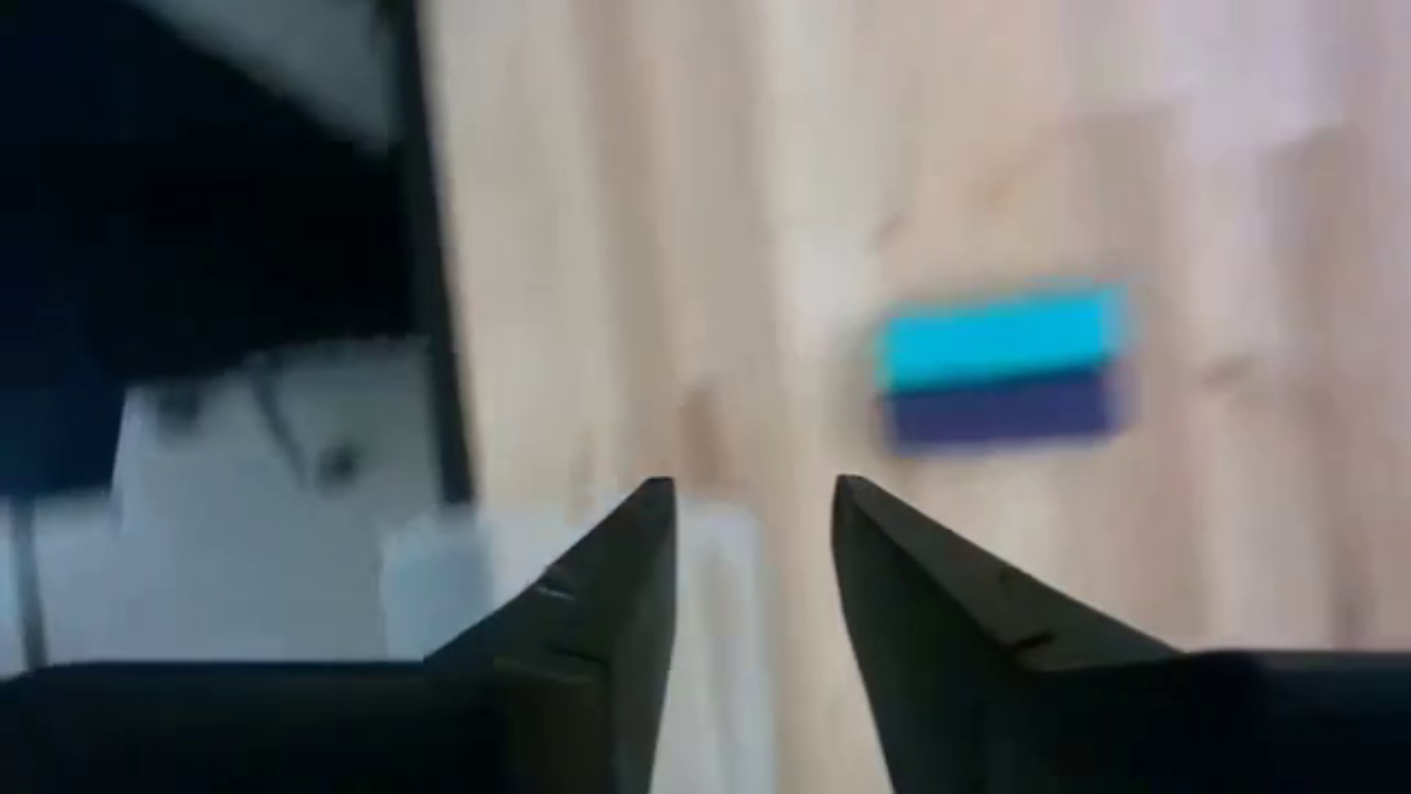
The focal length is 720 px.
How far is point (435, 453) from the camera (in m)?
0.317
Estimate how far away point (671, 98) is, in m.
0.277
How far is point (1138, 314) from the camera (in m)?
0.240
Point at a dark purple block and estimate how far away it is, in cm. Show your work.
Position in the image: (1050, 406)
Endpoints: (889, 427), (1116, 399)
Span in pixels = √((1116 − 889)² + (427 − 399)²) = 229 px
Actual span ≈ 7.3 cm
Depth = focal length × actual span ÷ span in pixels = 720 × 7.3 ÷ 229 = 23.0 cm
